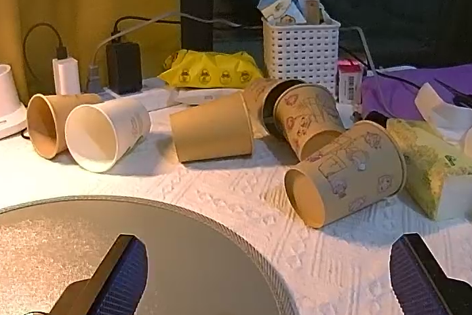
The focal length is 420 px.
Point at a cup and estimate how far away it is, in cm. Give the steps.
Position in the image: (359, 169)
Opposite edges: (324, 146), (365, 206)
Apparent span = sqrt((365 - 324)^2 + (206 - 146)^2) = 73 px
True span: about 6.1 cm
Depth = focal length * true span / apparent span = 420 * 6.1 / 73 = 35.1 cm
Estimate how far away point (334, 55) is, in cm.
58.7
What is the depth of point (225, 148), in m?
0.428
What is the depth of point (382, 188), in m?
0.341
